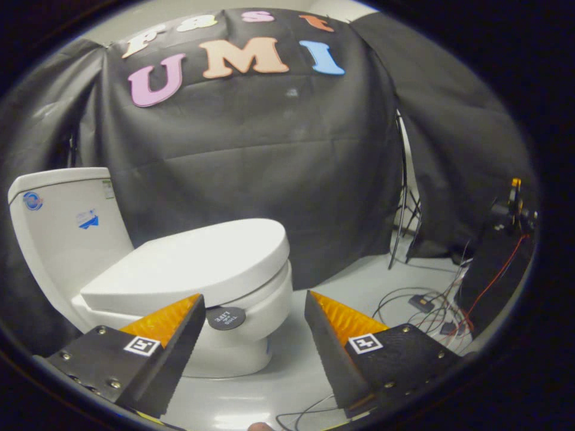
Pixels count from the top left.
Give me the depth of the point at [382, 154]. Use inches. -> 30.6in or so.
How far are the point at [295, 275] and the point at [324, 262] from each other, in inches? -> The distance is about 5.8in.
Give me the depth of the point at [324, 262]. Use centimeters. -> I'd estimate 86.0cm.
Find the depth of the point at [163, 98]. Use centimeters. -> About 57.7cm from the camera.
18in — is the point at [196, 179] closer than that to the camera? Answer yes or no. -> no
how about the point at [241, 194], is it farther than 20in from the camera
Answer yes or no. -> yes
